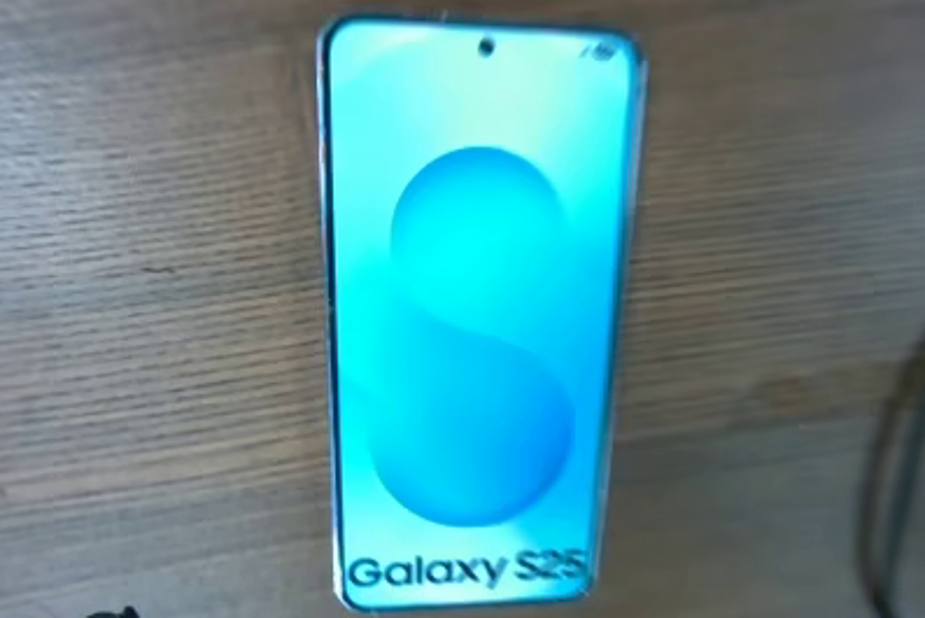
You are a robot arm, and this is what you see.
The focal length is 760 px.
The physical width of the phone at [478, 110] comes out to 69 mm.
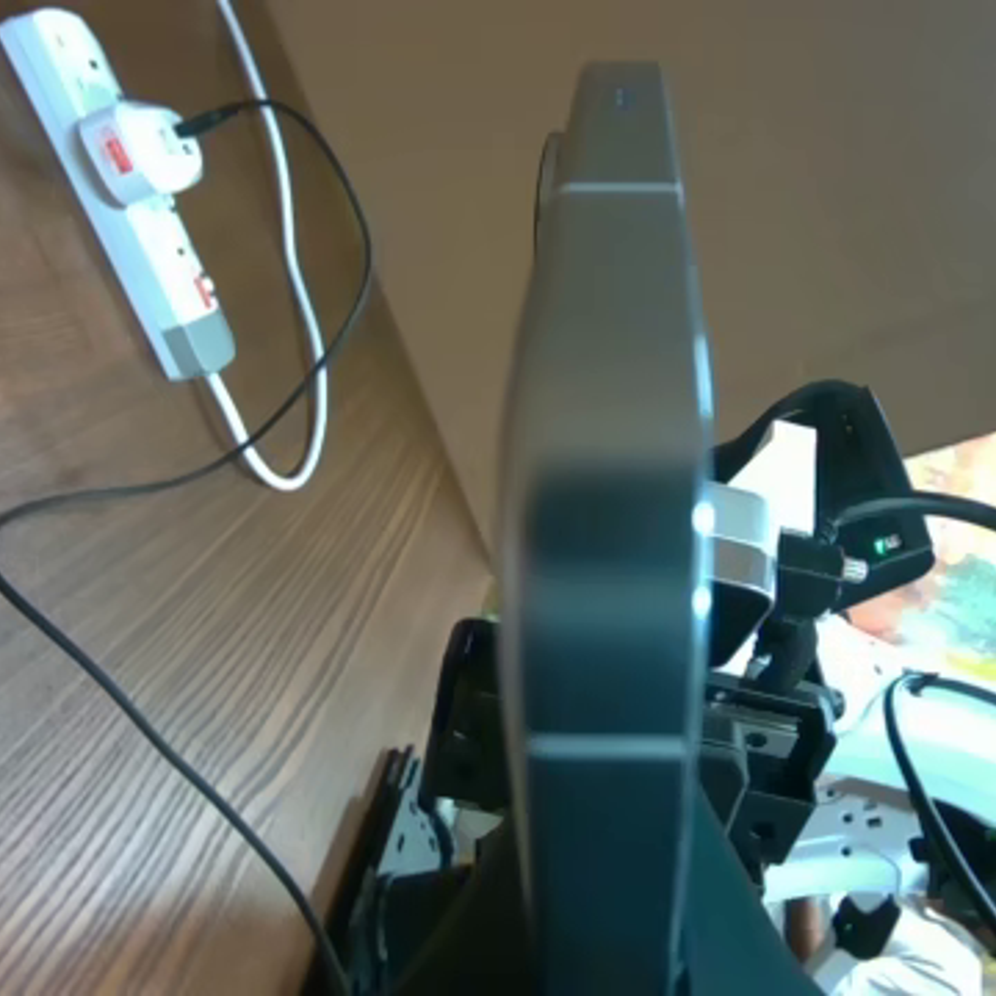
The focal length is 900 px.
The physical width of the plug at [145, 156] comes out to 46 mm.
